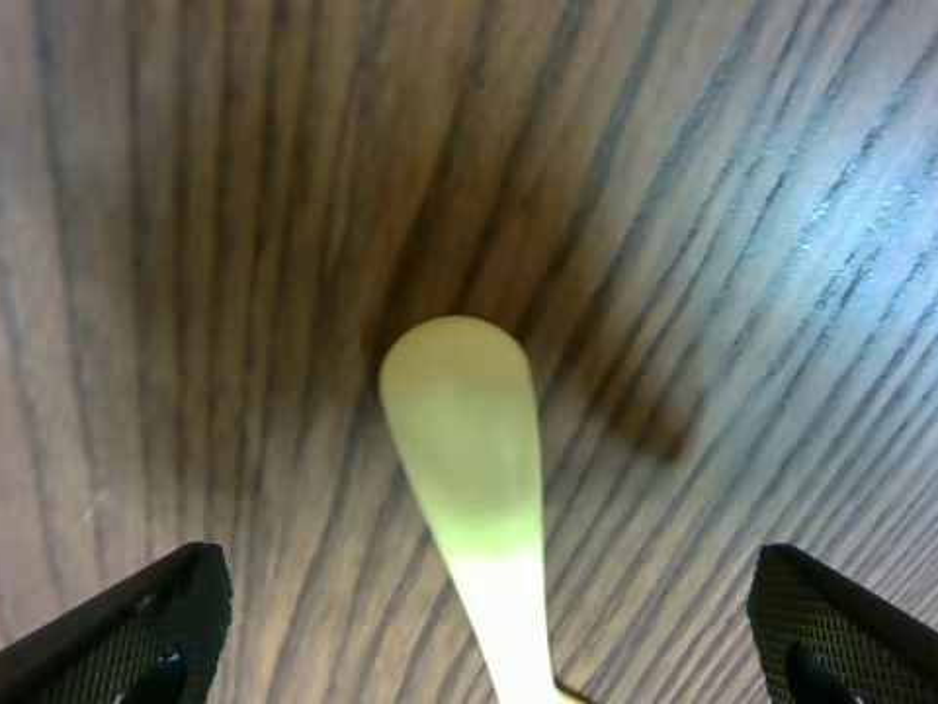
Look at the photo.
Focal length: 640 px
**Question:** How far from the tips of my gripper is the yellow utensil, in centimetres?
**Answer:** The Euclidean distance from the gripper fingertips to the yellow utensil is 3.0 cm.

